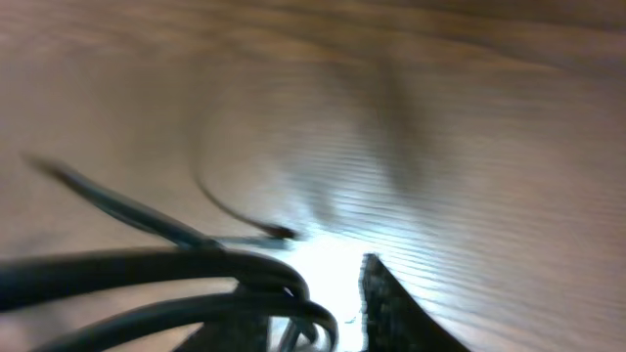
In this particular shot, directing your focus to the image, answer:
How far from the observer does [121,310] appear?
314 mm

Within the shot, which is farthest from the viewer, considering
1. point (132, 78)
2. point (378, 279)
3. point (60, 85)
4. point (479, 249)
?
point (60, 85)

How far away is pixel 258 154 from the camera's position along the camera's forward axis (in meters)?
0.238

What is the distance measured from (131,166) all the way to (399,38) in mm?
244

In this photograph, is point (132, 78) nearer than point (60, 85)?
Yes

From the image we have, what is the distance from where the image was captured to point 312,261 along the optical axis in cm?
23.6

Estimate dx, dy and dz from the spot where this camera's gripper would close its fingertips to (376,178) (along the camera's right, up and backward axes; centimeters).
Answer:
(4.4, 3.2, -11.7)

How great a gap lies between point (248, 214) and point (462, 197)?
0.153 metres

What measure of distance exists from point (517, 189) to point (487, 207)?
0.020m

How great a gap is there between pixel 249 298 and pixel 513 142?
0.178 m

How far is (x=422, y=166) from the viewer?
20.1 cm

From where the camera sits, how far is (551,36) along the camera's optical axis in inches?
6.68

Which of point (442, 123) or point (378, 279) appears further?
point (442, 123)

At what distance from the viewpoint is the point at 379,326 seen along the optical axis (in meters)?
0.083

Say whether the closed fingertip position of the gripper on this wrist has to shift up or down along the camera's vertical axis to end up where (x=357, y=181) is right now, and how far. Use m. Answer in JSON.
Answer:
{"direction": "up", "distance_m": 0.030}

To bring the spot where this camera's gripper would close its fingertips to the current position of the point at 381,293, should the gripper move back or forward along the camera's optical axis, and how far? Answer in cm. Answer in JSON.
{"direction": "back", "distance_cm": 1.9}

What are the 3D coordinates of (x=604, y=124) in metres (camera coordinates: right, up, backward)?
(0.157, 0.027, -0.168)

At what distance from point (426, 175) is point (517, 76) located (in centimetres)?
7.4

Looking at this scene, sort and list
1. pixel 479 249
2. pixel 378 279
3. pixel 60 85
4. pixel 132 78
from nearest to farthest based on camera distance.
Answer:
pixel 378 279 → pixel 479 249 → pixel 132 78 → pixel 60 85

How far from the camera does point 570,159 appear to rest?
175mm

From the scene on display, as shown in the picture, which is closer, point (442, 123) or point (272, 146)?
point (442, 123)

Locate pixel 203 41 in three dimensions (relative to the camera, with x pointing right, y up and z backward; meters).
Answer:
(-0.081, 0.101, -0.240)

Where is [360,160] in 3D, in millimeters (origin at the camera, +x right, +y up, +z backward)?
(34, 9, -214)

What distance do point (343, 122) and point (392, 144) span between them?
0.035 m

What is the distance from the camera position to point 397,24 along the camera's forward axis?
0.636 ft

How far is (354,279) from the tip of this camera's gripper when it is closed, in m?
0.142

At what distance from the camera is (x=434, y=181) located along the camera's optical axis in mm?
200
